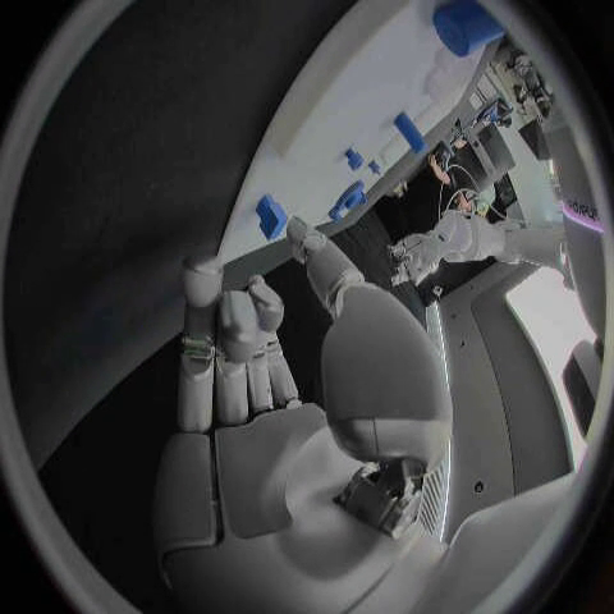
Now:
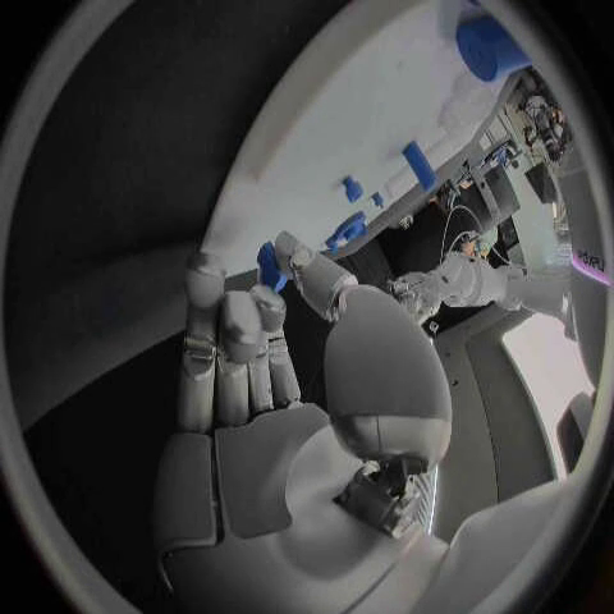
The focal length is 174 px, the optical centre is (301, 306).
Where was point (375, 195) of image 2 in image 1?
[372, 163]
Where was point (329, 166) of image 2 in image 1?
[334, 143]
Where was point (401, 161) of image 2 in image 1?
[391, 131]
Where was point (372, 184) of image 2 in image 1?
[370, 153]
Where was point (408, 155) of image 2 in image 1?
[399, 124]
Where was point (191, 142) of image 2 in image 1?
[226, 132]
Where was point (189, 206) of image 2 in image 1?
[220, 188]
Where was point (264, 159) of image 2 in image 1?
[286, 142]
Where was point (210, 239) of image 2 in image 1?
[236, 216]
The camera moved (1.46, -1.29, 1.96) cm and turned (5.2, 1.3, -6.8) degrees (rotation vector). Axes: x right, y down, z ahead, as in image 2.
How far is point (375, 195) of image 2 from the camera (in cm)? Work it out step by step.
Match in image 1: (372, 163)
Lens distortion: too large to triangulate
Estimated depth ≈ 18.7 cm
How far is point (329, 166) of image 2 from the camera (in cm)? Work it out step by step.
Match in image 1: (334, 143)
Lens distortion: too large to triangulate
Estimated depth ≈ 9.3 cm
